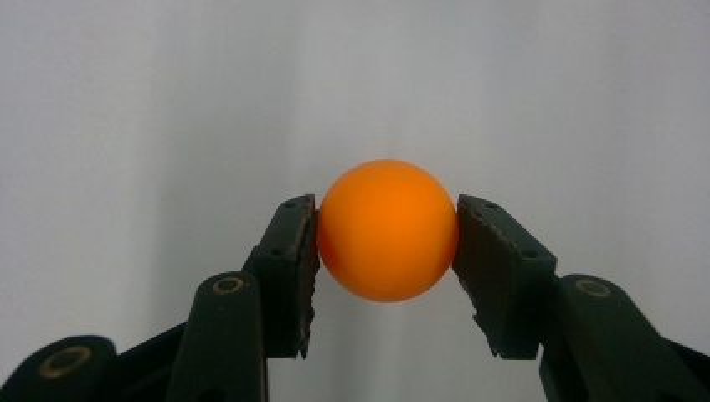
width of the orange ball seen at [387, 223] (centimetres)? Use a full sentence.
The true width of the orange ball seen at [387, 223] is 3.3 cm.
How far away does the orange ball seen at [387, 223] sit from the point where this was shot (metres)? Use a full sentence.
Looking through the camera, the orange ball seen at [387, 223] is about 0.079 m away.
